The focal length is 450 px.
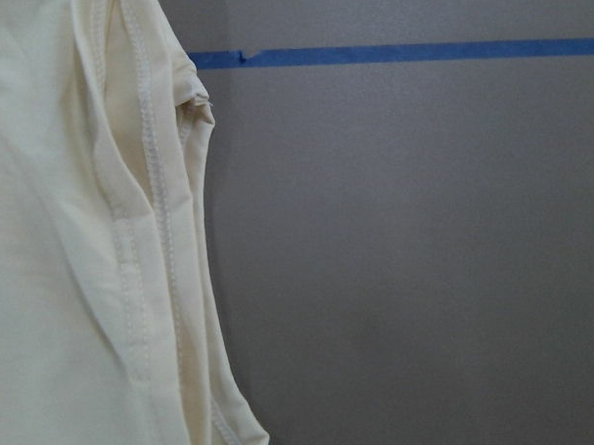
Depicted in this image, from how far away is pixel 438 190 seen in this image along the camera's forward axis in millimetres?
225

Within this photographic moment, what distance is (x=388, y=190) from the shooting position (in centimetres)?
22.4

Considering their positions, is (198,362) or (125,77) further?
(125,77)

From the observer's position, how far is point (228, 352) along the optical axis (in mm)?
205

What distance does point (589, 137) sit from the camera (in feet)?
0.764

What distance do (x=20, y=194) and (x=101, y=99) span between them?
0.059 meters

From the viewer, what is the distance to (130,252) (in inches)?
8.10

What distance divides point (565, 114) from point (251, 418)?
21.6 centimetres

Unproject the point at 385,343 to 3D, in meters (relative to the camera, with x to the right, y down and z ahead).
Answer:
(0.040, 0.056, 0.208)

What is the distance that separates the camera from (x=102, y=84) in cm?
22.4

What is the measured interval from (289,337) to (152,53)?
0.154 metres

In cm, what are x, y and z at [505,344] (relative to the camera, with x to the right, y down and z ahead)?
(9.6, 5.6, 20.9)

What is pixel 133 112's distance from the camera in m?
0.224

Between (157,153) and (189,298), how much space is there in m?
0.073

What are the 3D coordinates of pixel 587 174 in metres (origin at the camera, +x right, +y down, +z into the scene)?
(0.146, -0.024, 0.228)

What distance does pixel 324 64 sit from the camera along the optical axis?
9.41 inches

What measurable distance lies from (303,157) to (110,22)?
127 millimetres

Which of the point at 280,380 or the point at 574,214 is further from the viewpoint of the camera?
the point at 574,214

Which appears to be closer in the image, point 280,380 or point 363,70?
point 280,380

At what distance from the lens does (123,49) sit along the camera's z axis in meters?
0.232

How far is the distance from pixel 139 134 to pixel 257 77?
6.7 centimetres
